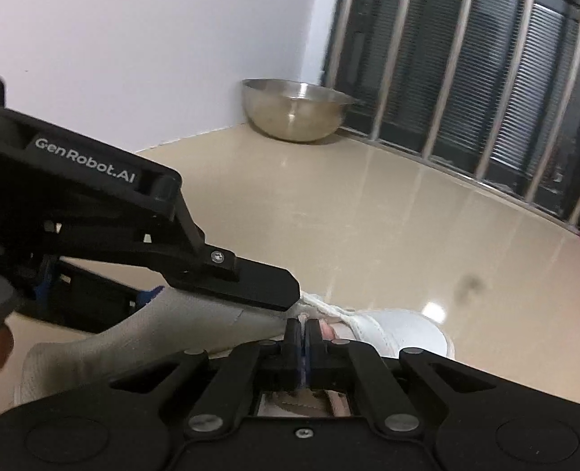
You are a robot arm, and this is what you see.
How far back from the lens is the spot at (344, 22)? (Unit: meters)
Approx. 0.660 meters
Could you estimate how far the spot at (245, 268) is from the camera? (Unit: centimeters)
Approx. 13.7 centimeters
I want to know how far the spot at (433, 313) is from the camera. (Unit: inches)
Approx. 11.0 inches
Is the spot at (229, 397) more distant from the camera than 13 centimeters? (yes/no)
No
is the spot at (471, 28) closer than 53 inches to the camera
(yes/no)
Yes
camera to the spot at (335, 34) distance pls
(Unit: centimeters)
Approx. 68.5 centimeters
